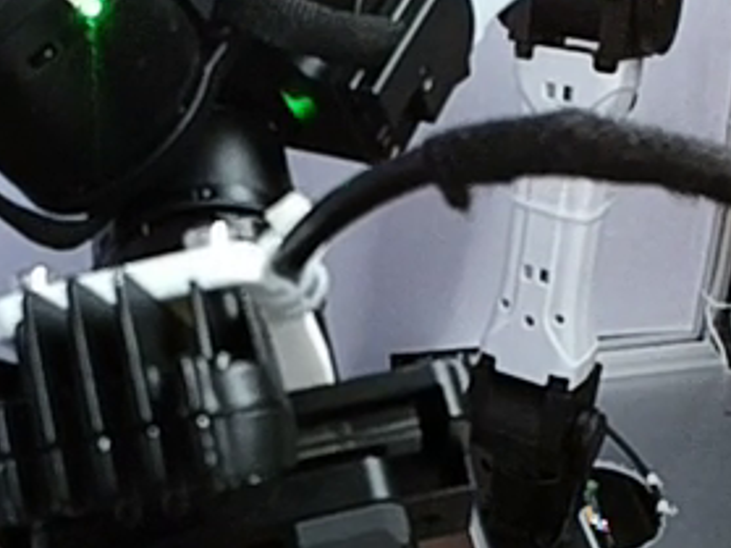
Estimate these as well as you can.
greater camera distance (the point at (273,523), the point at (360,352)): The point at (360,352)
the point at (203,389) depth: 8.6 cm
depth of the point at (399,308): 77.1 cm
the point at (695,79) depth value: 70.6 cm
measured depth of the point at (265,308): 11.8 cm
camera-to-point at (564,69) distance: 46.0 cm
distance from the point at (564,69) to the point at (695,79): 30.6 cm
